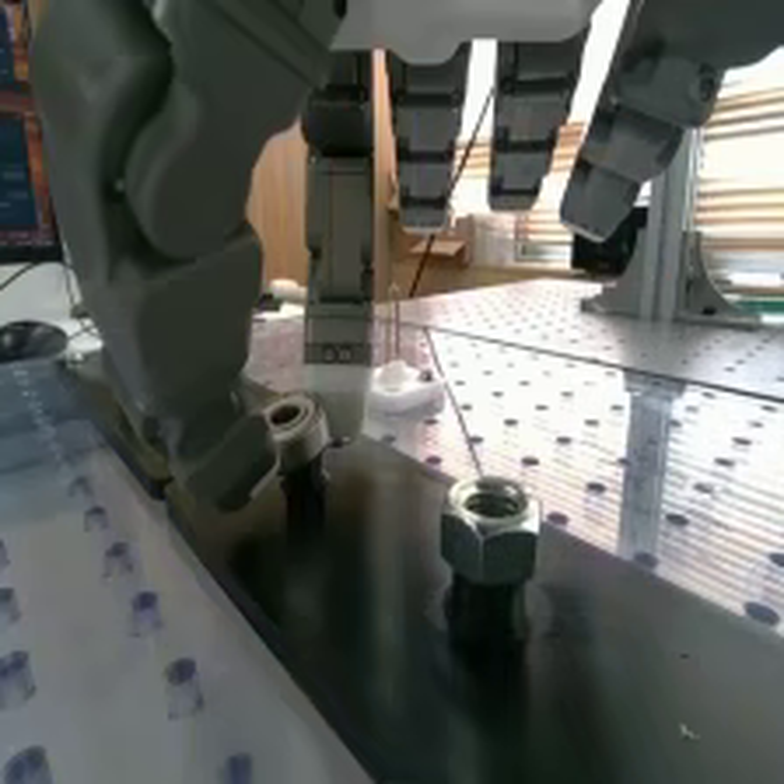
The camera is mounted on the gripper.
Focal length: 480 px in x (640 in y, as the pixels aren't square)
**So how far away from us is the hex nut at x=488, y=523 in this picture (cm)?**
8.7

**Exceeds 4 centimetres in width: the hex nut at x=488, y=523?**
no

